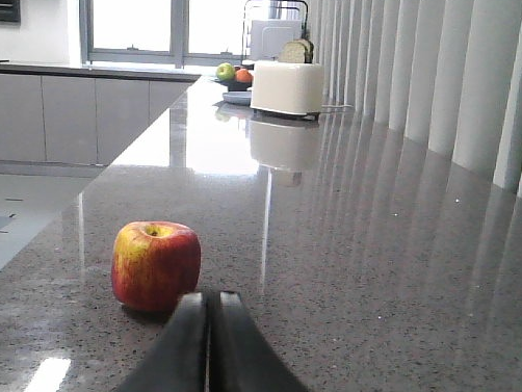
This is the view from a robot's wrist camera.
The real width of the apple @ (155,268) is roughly 7 centimetres.
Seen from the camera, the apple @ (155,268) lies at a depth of 38 centimetres.
